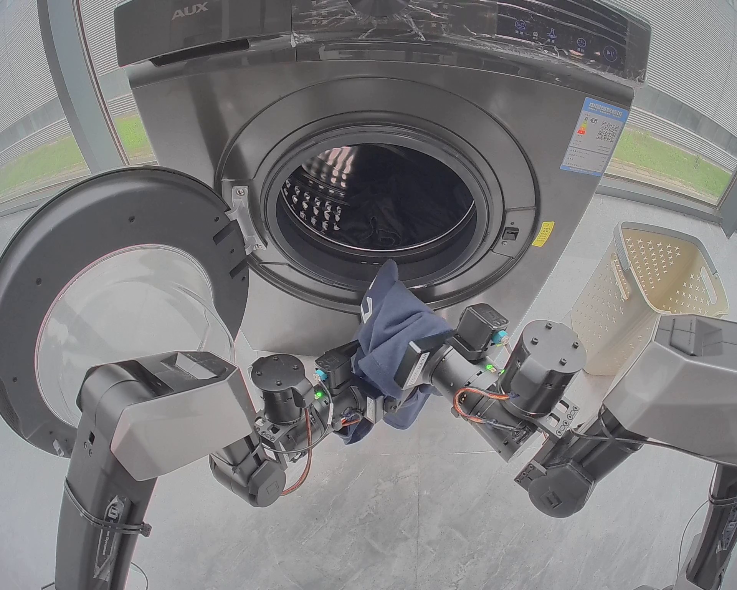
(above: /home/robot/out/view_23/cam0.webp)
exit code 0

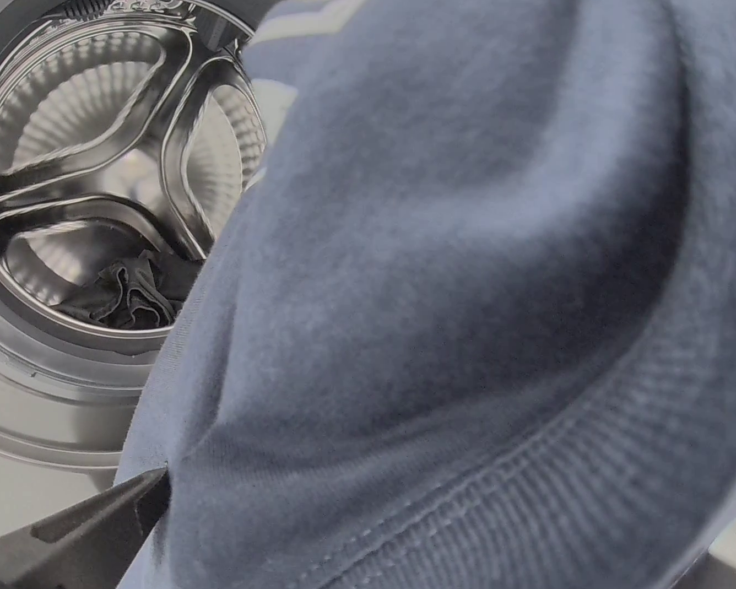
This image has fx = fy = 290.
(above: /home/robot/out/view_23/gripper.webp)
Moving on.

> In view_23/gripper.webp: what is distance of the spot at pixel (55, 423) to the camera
Somewhere near 0.106m.
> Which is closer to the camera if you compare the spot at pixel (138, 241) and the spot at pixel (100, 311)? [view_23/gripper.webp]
Looks like the spot at pixel (100, 311).
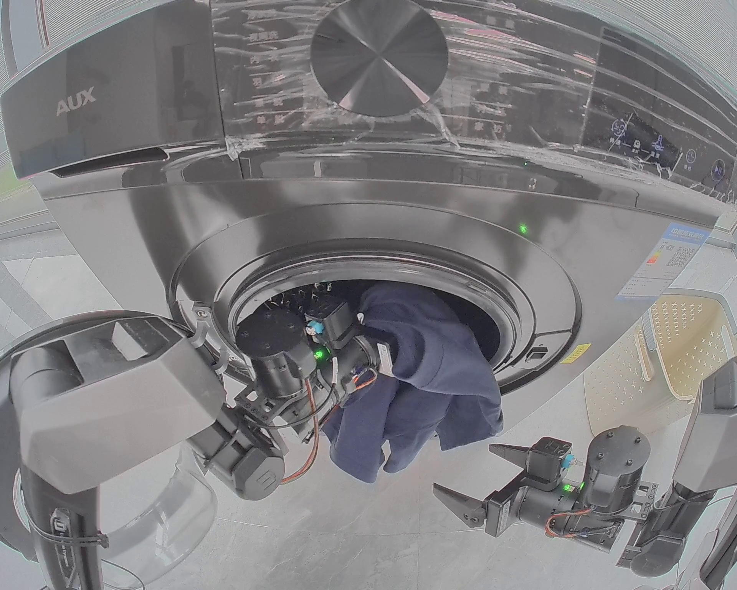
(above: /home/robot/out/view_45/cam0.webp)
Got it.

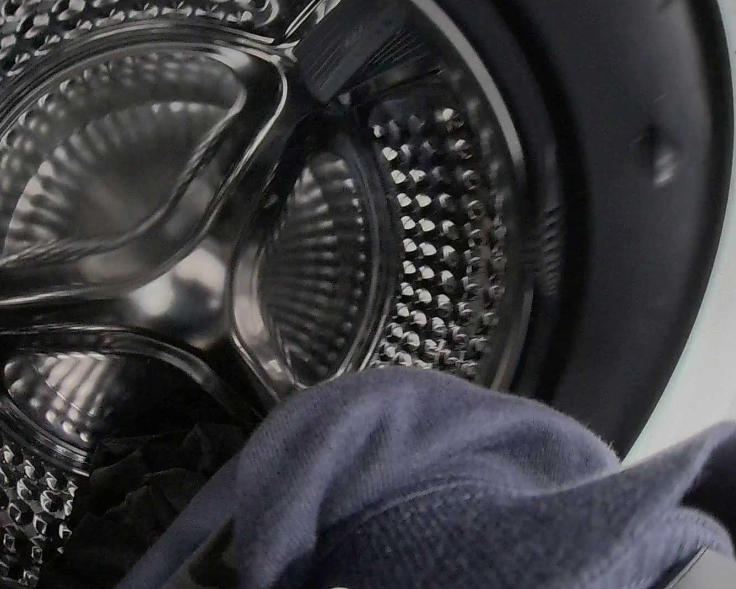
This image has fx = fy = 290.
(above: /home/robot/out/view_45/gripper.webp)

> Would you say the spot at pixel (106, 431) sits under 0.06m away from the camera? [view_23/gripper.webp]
No
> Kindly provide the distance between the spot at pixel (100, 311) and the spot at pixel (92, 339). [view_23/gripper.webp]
Somewhere around 0.048m.
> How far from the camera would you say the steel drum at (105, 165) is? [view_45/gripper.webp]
About 0.176m from the camera.
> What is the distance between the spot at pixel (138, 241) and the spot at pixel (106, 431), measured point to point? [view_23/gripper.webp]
I get 0.316m.
